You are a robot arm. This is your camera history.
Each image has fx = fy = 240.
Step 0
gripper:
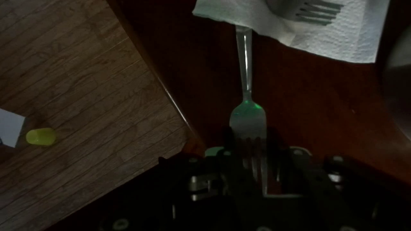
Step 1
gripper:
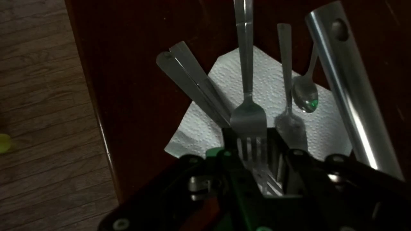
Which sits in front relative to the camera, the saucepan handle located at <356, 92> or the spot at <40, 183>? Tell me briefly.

The saucepan handle located at <356, 92>, by the look of it.

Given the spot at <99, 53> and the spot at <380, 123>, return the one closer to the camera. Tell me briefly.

The spot at <380, 123> is nearer the lens.

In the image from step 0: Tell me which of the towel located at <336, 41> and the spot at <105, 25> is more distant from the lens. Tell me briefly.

The spot at <105, 25> sits farther back.

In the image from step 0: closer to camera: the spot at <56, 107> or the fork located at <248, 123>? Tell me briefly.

The fork located at <248, 123>, I think.

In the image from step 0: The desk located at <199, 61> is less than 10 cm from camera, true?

no

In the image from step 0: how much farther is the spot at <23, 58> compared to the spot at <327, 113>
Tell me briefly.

Close to 86.7 cm.

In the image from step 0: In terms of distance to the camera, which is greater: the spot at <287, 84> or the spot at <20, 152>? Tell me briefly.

Farther: the spot at <20, 152>

